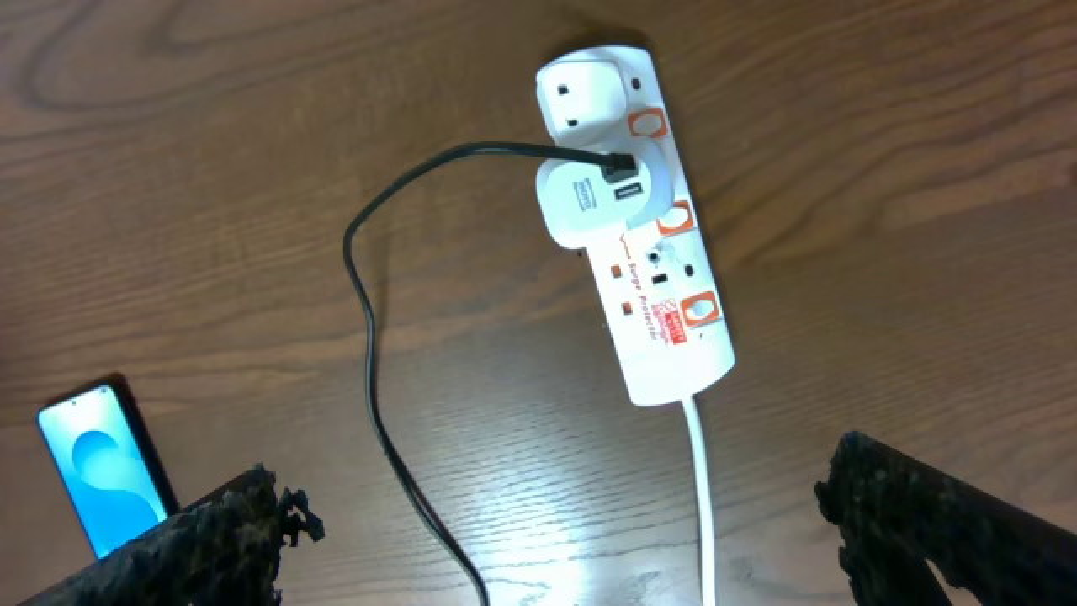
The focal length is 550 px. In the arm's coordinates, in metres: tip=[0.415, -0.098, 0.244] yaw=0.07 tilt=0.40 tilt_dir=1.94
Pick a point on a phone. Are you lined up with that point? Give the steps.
Phone: at (91, 423)
Going straight down, the gripper lands at: (584, 337)
Gap right in the image ≈ -0.352 m
Gap up in the image ≈ -0.069 m
Image right, in the arm's axes = (cos(yaw), sin(yaw)) = (cos(0.07), sin(0.07)) = (0.998, 0.070)
Image up, in the arm's axes = (-sin(yaw), cos(yaw)) = (-0.070, 0.998)
Move = gap right · image right + gap up · image up = -0.352 · (0.998, 0.070) + (-0.069) · (-0.070, 0.998) = (-0.346, -0.094) m
New position = tip + move = (0.415, -0.098) + (-0.346, -0.094) = (0.069, -0.192) m
Distance to move = √((-0.346)² + (-0.094)²) = 0.359 m
Lined up (within 0.02 m)? 0.359 ≥ 0.02, so no
